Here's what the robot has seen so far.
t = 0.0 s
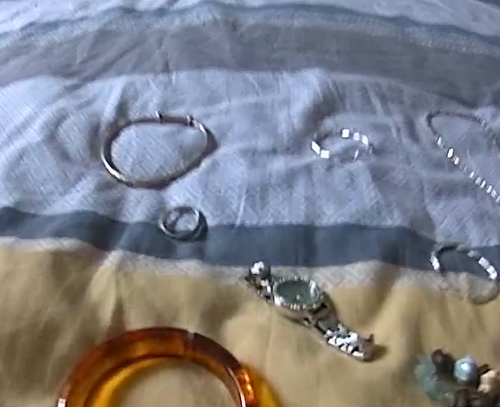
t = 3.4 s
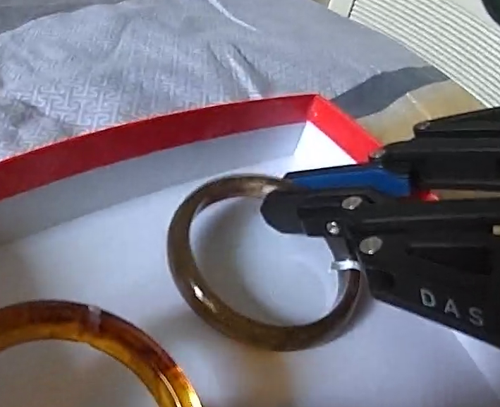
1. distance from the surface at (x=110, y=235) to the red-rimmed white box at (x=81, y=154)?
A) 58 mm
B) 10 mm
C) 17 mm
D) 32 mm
D
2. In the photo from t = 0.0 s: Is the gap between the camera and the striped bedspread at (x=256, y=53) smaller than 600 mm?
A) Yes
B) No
A
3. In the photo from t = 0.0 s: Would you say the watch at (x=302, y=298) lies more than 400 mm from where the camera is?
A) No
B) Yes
A
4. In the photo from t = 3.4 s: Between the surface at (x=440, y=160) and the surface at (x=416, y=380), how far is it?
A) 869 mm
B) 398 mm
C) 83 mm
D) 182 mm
C
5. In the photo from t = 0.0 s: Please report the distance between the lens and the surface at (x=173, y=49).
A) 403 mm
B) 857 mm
A
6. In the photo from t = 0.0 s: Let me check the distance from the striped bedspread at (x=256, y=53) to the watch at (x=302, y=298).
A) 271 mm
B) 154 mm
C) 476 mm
A
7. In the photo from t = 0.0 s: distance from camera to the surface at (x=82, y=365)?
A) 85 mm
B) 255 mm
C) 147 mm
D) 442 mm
C
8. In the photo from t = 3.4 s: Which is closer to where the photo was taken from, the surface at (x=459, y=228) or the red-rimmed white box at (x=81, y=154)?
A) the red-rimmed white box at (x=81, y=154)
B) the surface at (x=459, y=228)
B
